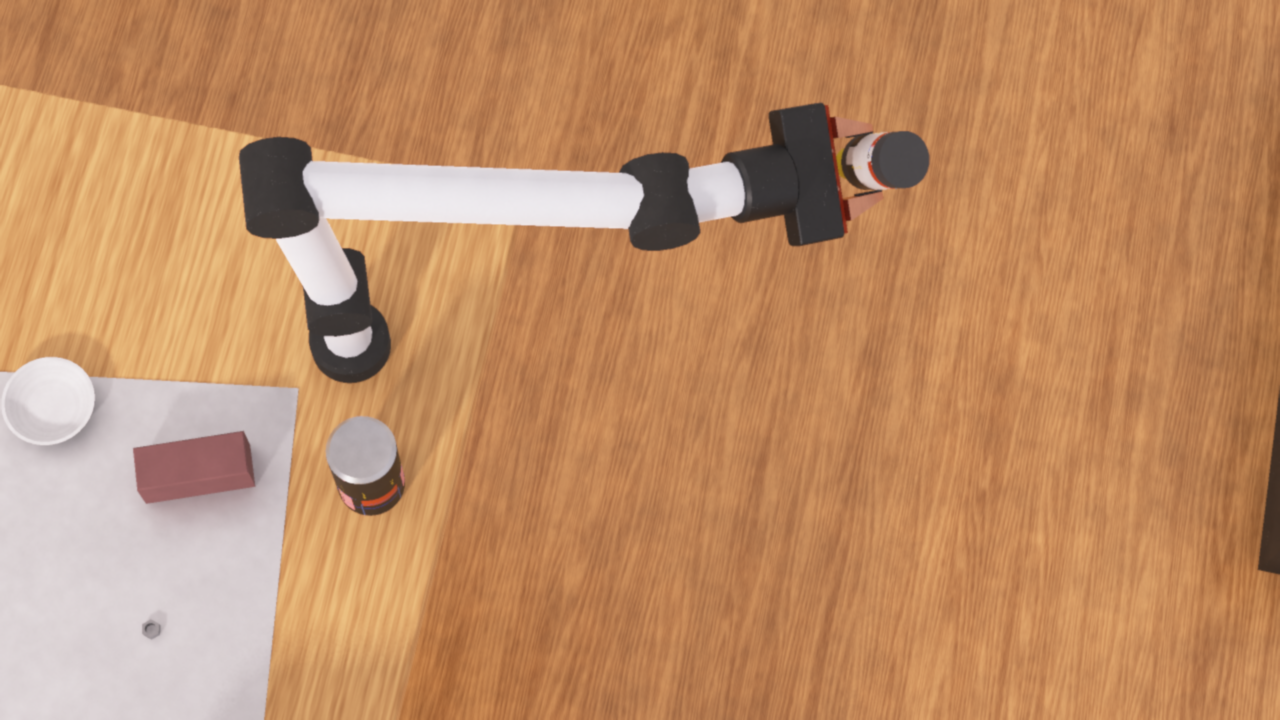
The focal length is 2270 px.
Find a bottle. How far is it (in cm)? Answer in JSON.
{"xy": [884, 160], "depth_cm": 198.3}
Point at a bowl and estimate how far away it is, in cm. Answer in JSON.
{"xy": [47, 401], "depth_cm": 225.0}
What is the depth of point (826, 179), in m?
2.005
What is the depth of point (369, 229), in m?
2.325
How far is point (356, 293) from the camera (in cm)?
211.4
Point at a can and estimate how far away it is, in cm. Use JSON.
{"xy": [365, 465], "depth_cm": 211.7}
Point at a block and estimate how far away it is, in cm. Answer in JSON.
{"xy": [193, 467], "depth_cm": 218.5}
